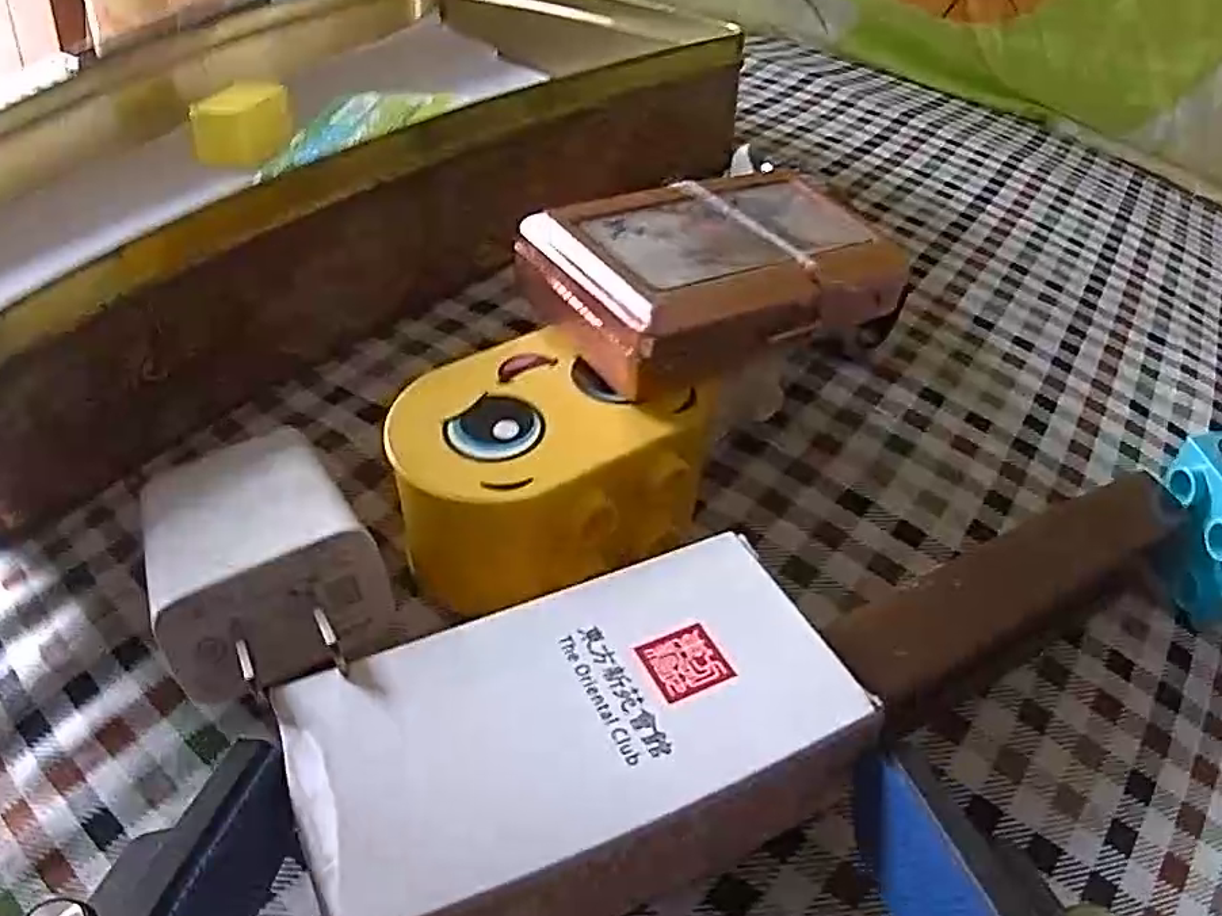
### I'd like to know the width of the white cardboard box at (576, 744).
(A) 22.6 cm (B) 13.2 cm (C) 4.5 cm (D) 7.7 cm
(C) 4.5 cm

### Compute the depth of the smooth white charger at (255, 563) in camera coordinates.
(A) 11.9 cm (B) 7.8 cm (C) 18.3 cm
(A) 11.9 cm

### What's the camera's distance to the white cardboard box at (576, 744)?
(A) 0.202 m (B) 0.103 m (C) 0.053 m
(B) 0.103 m

